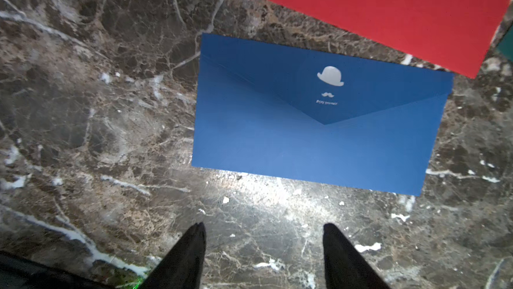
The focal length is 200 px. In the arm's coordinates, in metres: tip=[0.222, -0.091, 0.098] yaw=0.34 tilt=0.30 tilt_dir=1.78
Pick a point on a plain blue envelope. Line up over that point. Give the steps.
Plain blue envelope: at (302, 114)
Going straight down, the gripper lands at: (255, 162)
Gap right in the picture ≈ 0.042 m
Gap up in the picture ≈ 0.043 m
Picture right, in the arm's axes = (cos(yaw), sin(yaw)) = (cos(0.34), sin(0.34)) = (0.943, 0.333)
Picture up, in the arm's axes = (-sin(yaw), cos(yaw)) = (-0.333, 0.943)
Move = gap right × picture right + gap up × picture up = 0.042 × (0.943, 0.333) + 0.043 × (-0.333, 0.943) = (0.025, 0.055) m
Goal = tip + move = (0.222, -0.091) + (0.025, 0.055) = (0.247, -0.036) m
Length of the move = √(0.025² + 0.055²) = 0.060 m
Lined up before moving (within 0.02 m)? 0.060 ≥ 0.02, so no
